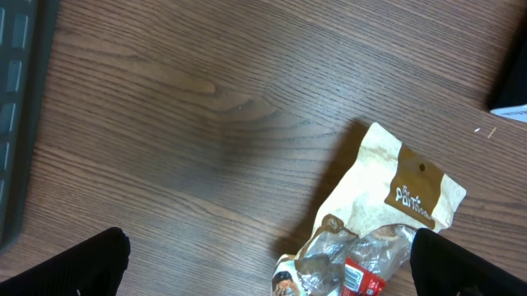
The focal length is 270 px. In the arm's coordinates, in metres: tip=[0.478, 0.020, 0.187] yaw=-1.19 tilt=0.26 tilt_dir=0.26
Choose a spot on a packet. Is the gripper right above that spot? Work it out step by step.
Packet: pixel (394, 196)
Where the gripper would land: (258, 144)
Offset right in the picture ≈ 0.130 m
Offset up in the picture ≈ -0.043 m
Picture right, in the arm's axes = (cos(yaw), sin(yaw)) = (cos(-1.19), sin(-1.19)) = (0.372, -0.928)
Picture up, in the arm's axes = (-sin(yaw), cos(yaw)) = (0.928, 0.372)
Move = offset right * picture right + offset up * picture up = 0.130 * (0.372, -0.928) + (-0.043) * (0.928, 0.372) = (0.008, -0.137) m
New position = tip + move = (0.478, 0.020) + (0.008, -0.137) = (0.486, -0.117) m
Length of the move = sqrt(0.008^2 + (-0.137)^2) = 0.137 m
Lined up (within 0.02 m)? 0.137 >= 0.02, so no
